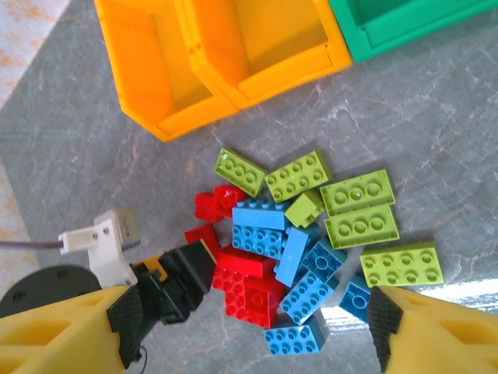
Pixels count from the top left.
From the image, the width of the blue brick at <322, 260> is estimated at 31 mm.
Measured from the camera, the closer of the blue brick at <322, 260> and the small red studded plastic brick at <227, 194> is the blue brick.
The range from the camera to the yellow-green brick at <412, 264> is 263 mm.
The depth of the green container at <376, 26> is 228 mm.
